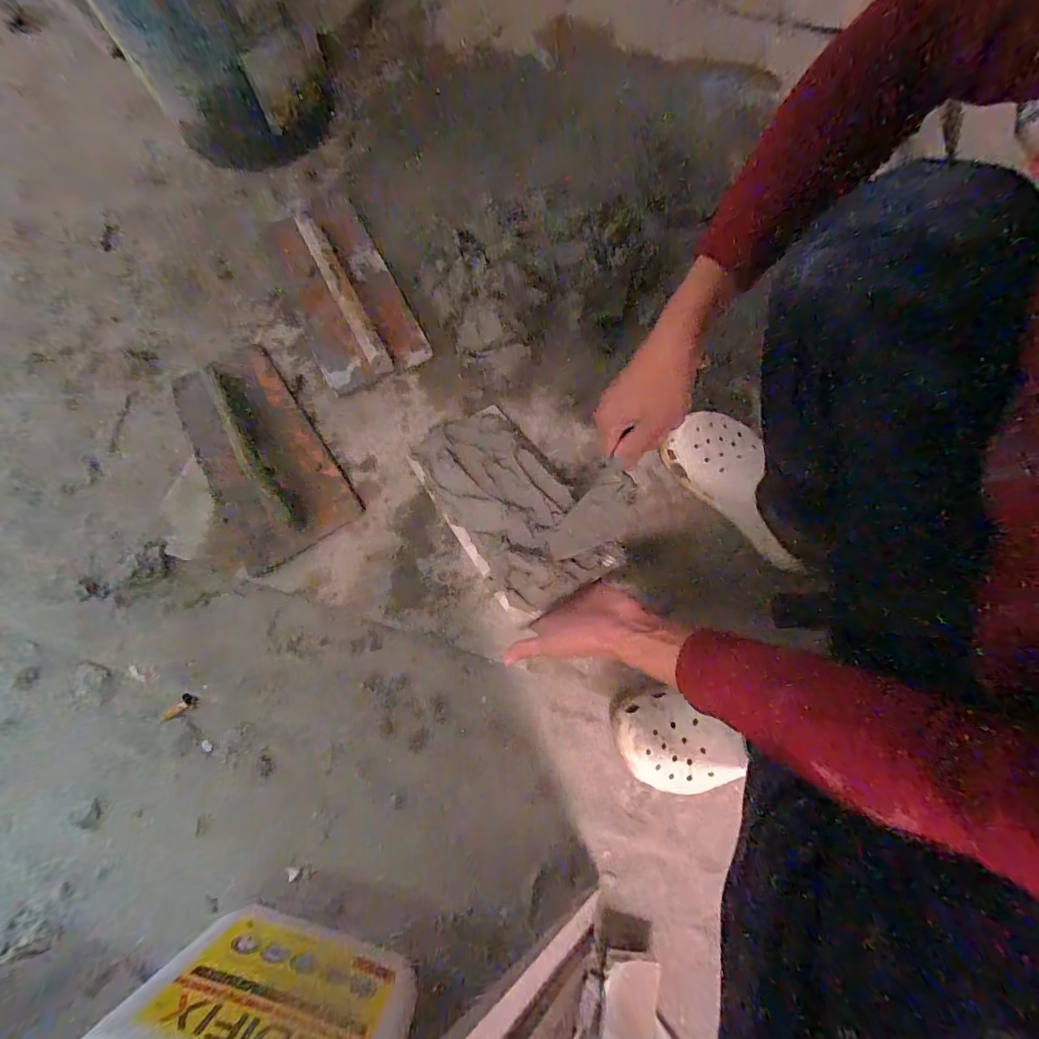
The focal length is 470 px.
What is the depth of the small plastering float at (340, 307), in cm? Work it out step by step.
Edges: (300, 208), (384, 376)
Actual size ≈ 27.1 cm
Apparent size = √((384 - 300)² + (376 - 208)²) = 188 px
Depth = focal length · actual size / apparent size = 470 · 27.1 / 188 = 67.8 cm
